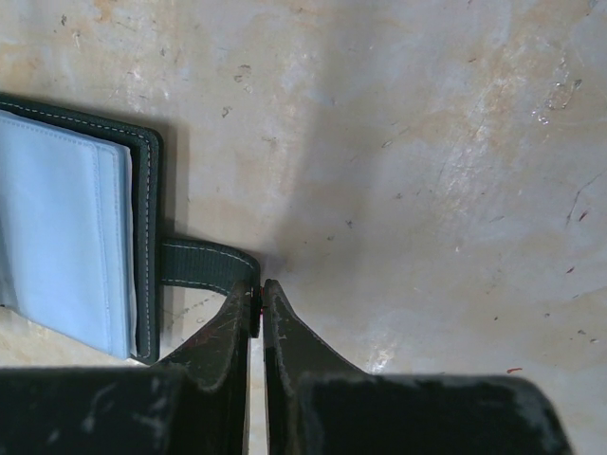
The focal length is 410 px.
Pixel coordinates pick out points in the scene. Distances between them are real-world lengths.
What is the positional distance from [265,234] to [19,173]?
95 millimetres

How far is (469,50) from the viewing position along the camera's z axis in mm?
113

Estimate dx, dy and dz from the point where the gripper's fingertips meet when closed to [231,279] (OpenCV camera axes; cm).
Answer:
(-1.1, -0.2, 0.7)

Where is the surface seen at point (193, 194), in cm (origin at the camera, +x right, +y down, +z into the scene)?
(-4.0, -1.2, 14.6)

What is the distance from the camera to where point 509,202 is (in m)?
0.13

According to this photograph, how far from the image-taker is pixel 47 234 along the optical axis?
15.2 cm

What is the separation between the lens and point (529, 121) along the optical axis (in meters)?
0.12

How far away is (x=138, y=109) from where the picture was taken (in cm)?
13.5

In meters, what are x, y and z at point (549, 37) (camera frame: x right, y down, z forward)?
(0.063, -0.049, 0.109)

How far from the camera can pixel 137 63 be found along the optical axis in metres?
0.13

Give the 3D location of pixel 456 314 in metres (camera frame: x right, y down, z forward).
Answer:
(0.054, 0.031, 0.150)

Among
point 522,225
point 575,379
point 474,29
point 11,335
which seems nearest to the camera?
point 474,29

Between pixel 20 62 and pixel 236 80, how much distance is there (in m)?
0.08

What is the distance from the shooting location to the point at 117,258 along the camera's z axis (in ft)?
0.48

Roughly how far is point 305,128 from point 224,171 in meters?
0.03

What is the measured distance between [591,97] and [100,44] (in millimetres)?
145

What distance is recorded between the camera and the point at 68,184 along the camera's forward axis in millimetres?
140

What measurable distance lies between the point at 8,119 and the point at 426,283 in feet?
0.52

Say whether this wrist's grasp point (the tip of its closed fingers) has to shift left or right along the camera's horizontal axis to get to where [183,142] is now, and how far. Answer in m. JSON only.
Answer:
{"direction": "left", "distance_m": 0.025}

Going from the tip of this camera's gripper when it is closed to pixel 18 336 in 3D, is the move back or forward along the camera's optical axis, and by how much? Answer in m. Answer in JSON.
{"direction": "forward", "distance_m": 0.052}

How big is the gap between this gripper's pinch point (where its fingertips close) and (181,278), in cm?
3.3

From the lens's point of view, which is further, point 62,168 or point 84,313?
point 84,313

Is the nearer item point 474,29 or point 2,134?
point 474,29

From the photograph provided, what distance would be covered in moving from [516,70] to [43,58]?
0.15 m

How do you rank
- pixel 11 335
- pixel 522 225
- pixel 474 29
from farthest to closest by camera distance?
1. pixel 11 335
2. pixel 522 225
3. pixel 474 29

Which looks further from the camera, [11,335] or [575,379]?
[11,335]

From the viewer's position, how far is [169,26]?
12.2cm
